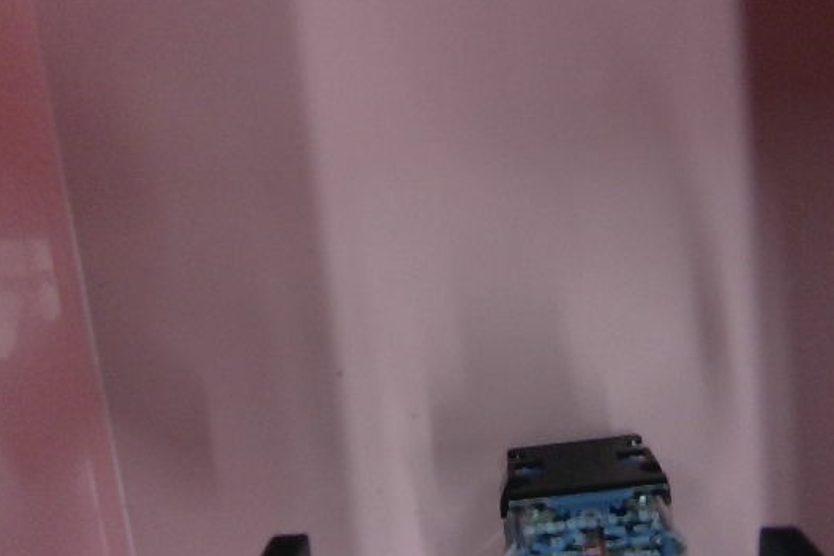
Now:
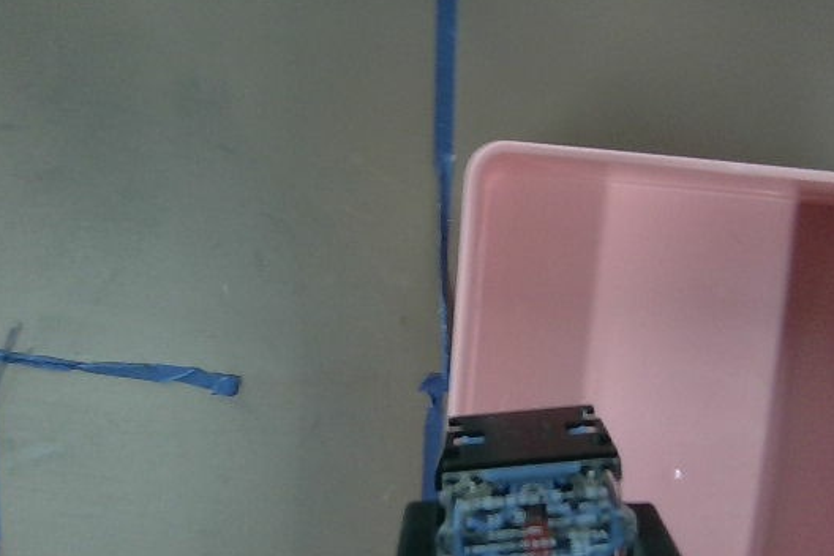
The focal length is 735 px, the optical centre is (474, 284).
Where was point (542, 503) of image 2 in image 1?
moved
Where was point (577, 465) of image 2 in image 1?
moved
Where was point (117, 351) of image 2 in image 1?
out of view
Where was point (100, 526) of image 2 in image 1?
out of view
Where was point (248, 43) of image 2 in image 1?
out of view
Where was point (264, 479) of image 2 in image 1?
out of view
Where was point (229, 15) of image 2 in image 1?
out of view
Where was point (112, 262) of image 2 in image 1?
out of view
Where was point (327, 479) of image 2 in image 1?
out of view
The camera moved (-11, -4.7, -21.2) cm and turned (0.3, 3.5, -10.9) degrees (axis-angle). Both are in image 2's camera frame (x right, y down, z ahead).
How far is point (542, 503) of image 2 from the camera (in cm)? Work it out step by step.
In image 1: it moved, so can't triangulate
Depth ~ 13.4 cm
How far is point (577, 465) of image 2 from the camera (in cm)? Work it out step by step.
In image 1: it moved, so can't triangulate
Depth ~ 13.9 cm
